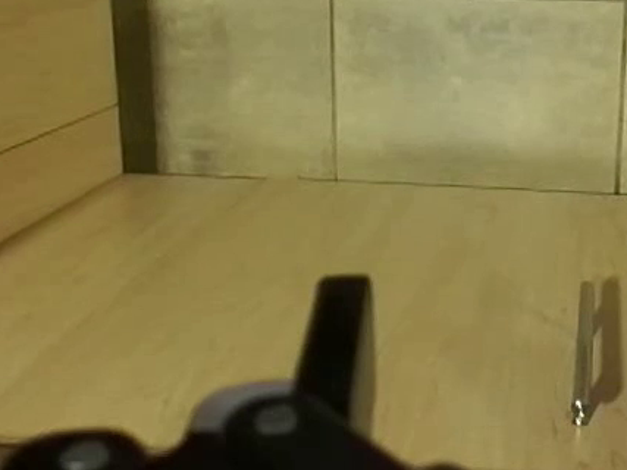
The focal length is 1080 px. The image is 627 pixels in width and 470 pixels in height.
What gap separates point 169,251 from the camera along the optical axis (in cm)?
99.6

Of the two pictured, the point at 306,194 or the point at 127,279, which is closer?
the point at 127,279

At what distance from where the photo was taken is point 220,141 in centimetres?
135.8

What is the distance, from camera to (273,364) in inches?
29.87

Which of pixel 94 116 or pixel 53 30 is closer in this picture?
pixel 53 30

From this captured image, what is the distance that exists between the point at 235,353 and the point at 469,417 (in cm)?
18.5

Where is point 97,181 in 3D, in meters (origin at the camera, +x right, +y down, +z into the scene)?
(-0.228, -0.059, 1.205)

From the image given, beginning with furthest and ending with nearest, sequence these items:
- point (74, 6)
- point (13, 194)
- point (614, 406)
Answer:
point (74, 6)
point (13, 194)
point (614, 406)

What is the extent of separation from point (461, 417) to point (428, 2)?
69.6 cm

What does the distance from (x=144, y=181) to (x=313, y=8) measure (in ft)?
0.932

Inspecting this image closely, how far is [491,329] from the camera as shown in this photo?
0.805 meters

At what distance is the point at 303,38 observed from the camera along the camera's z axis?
4.261 ft

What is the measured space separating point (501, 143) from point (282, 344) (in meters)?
0.574

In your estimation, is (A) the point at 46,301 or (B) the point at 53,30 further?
(B) the point at 53,30

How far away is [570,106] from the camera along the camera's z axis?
4.075ft

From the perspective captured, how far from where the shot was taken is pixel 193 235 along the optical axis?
3.423ft

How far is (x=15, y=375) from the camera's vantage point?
754mm

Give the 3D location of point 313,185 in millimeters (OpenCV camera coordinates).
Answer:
(2, -55, 1216)

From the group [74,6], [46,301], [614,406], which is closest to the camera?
[614,406]

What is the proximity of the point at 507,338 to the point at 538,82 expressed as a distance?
0.534 meters

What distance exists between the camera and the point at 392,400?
2.298 ft

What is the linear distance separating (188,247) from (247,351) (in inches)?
9.90

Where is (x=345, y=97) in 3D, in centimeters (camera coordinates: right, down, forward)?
(4.1, -16.6, 130.6)
